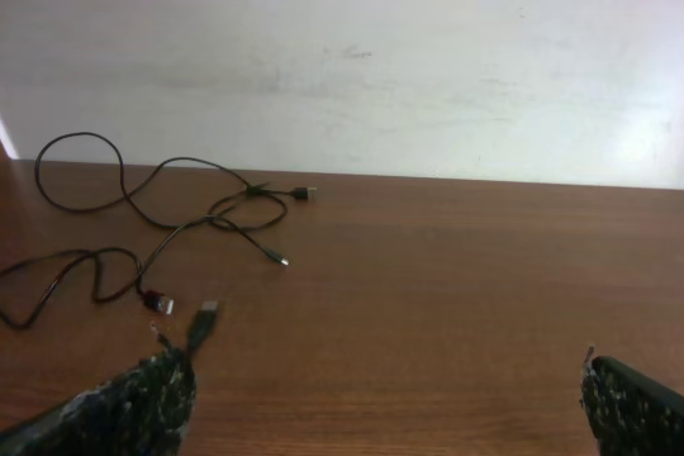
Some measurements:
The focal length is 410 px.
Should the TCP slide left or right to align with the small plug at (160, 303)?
left
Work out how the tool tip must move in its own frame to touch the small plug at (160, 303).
20.3 centimetres left, 13.8 centimetres down, 21.3 centimetres forward
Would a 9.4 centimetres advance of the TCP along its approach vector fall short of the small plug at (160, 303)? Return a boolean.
true
